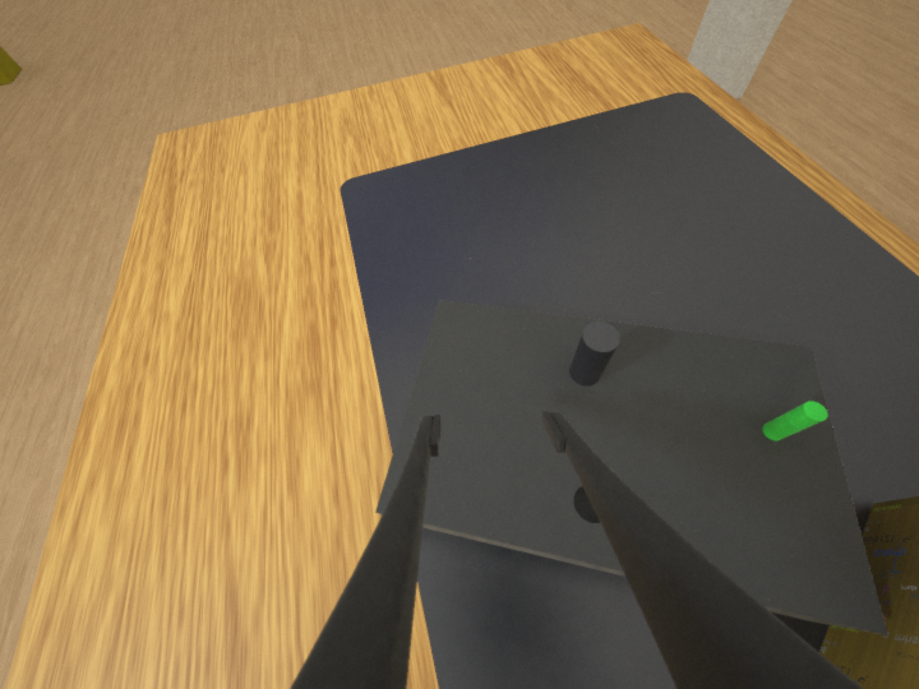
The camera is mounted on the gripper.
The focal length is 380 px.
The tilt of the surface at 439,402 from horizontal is 0 deg.
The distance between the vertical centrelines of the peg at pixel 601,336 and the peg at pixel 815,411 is 8.9 cm.
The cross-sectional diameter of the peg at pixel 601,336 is 1.6 cm.
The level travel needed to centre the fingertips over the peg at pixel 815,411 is 13.3 cm.
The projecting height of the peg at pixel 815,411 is 2.8 cm.
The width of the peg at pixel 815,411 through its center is 0.9 cm.
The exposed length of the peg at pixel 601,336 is 3.7 cm.
